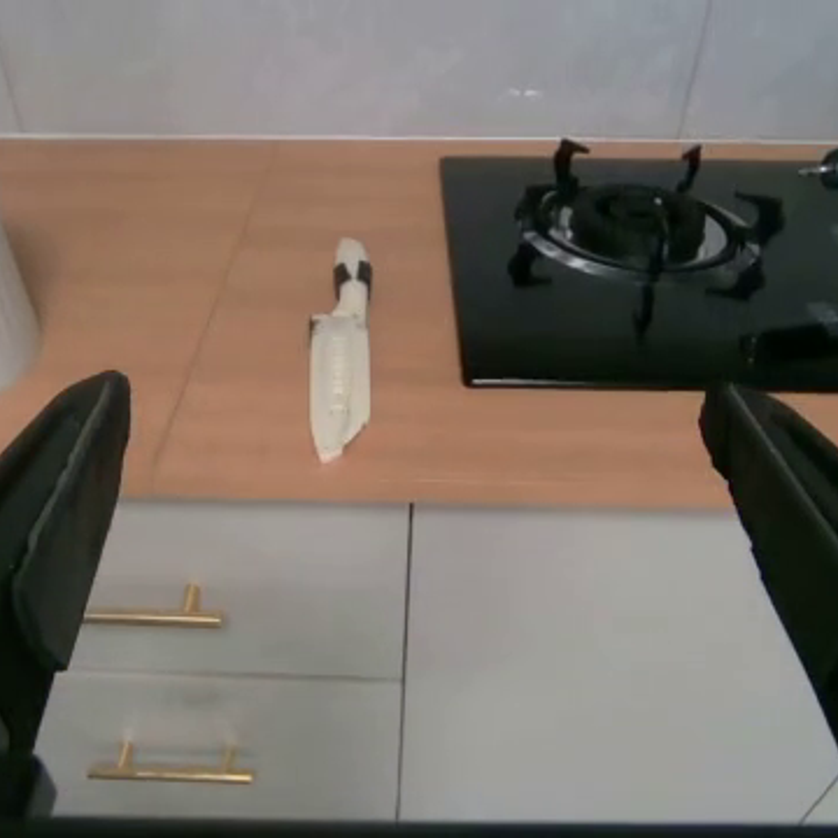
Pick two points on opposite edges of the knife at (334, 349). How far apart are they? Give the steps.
Physical size ≈ 3.9 cm
Edge pixels: (310, 349), (368, 350)
Apparent size = √((368 - 310)² + (350 - 349)²) = 58 px
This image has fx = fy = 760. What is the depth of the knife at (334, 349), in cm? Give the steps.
Distance = focal length × physical size / apparent size = 760 × 3.9 / 58 = 51.1 cm
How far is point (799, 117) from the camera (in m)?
0.837
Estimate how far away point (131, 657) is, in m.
0.556
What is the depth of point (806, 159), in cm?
80.8
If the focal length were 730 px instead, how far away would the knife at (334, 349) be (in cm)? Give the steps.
Distance = focal length × physical size / apparent size = 730 × 3.9 / 58 = 49.1 cm
